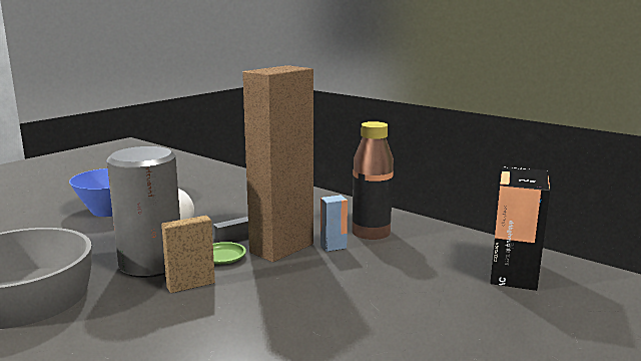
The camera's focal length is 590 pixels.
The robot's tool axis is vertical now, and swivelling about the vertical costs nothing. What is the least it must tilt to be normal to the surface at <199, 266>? about 90°
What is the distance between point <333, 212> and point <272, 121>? about 12.6 cm
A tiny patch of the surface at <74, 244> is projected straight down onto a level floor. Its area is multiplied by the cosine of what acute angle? about 83°
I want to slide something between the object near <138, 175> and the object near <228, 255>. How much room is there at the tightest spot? about 1.7 cm
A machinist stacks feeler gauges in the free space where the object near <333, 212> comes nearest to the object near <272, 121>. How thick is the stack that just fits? about 0.9 cm
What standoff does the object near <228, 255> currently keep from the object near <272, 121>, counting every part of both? about 0.5 cm
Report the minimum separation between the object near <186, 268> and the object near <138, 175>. about 2.5 cm
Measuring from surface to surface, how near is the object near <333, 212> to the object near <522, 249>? about 15.8 cm
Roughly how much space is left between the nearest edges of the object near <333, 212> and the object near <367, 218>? about 2.7 cm
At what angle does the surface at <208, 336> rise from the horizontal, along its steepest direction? about 0°
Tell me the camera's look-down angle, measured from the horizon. about 18°
